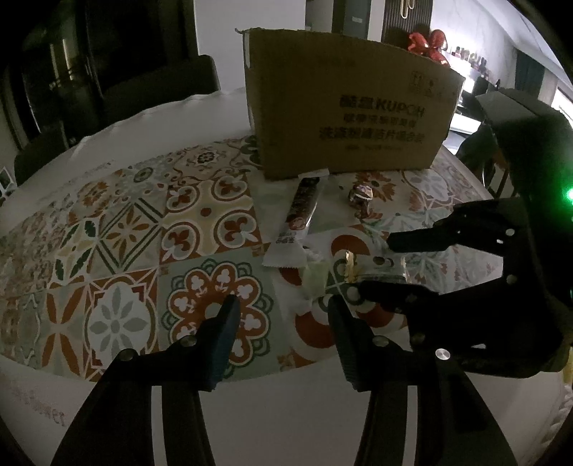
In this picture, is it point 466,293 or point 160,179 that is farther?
point 160,179

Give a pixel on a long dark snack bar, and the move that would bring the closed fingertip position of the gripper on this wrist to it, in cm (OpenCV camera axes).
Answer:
[304,212], offset (1.7, -6.1, 4.7)

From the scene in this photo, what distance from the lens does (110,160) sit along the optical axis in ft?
0.91

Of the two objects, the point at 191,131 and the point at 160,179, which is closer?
the point at 160,179

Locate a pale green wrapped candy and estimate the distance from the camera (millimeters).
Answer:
[315, 283], 149 millimeters

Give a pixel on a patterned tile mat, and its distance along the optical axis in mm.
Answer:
[143,233], 184 mm

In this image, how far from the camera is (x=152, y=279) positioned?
15.8cm

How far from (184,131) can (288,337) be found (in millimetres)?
347

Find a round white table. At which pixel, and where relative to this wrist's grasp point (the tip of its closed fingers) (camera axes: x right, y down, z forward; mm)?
[286, 401], offset (2, 63, -18)

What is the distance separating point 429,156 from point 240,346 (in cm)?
30.0

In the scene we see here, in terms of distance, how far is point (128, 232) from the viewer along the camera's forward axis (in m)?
0.19

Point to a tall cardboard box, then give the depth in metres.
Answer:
(351, 107), 0.162 metres

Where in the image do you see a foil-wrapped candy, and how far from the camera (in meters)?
[362,199], 0.190 meters

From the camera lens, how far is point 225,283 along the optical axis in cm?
15.8

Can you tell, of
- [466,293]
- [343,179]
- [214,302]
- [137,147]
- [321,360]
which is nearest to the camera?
[466,293]

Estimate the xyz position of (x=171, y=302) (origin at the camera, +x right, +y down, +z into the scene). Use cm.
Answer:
(-8.6, 4.5, 14.7)

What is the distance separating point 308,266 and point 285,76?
14.5 centimetres

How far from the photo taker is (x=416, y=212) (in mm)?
204

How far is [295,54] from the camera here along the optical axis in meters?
0.12

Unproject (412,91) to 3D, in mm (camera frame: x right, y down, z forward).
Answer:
(123, -146, 148)

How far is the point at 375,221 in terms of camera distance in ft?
0.64

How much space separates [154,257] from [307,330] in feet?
0.46

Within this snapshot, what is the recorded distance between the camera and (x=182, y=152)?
0.875 feet
